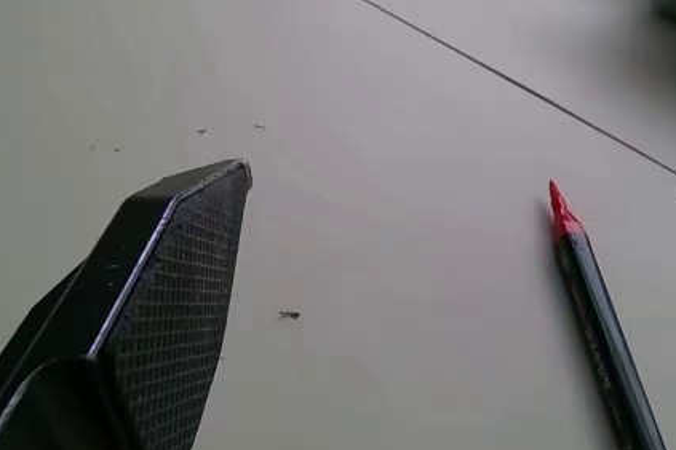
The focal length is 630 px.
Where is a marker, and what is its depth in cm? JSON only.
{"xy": [606, 355], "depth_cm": 18.4}
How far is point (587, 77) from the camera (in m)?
0.297
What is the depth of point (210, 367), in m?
0.083
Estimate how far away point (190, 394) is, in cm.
7.5
